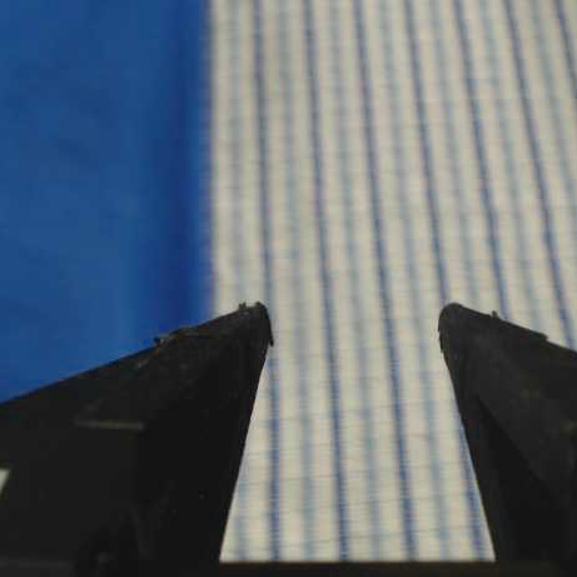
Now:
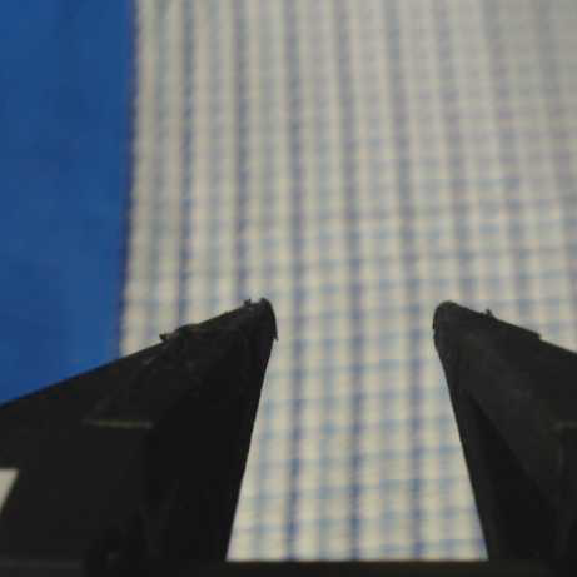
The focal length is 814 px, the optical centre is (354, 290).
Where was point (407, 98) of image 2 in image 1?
[428, 89]
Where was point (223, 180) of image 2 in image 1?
[240, 171]
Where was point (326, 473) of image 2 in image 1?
[338, 468]
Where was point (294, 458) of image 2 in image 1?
[306, 452]
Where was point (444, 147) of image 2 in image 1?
[466, 138]
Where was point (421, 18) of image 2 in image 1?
[443, 9]
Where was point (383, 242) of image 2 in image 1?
[401, 233]
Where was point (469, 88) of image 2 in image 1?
[492, 79]
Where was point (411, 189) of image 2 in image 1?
[430, 181]
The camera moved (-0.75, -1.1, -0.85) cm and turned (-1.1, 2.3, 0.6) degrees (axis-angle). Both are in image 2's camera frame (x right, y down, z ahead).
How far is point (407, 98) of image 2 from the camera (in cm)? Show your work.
Same point in image 1: (428, 89)
Lens distortion: small
With the camera's turn undone = (428, 89) rotated by (1.1, -2.3, -0.6) degrees = (393, 72)
Parallax in y = 72 - 98 = -26 px
Pixels from centre = 72 - 290 = -218 px
Depth = (focal length × move down - pixels from centre × move ahead) / parallax = (814 × (-1.1) - (-218) × (-0.85)) / (-26) = (-895.4 - 185.3) / (-26) = -1080.7 / (-26) = 41.6 cm
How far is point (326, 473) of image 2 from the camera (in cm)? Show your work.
Same point in image 1: (338, 468)
Lens distortion: small
With the camera's turn undone = (338, 468) rotated by (1.1, -2.3, -0.6) degrees = (307, 452)
Parallax in y = 452 - 473 = -21 px
Pixels from centre = 452 - 290 = 162 px
Depth = (focal length × move down - pixels from centre × move ahead) / parallax = (814 × (-1.1) - 162 × (-0.85)) / (-21) = (-895.4 - (-137.7)) / (-21) = -757.7 / (-21) = 36.1 cm
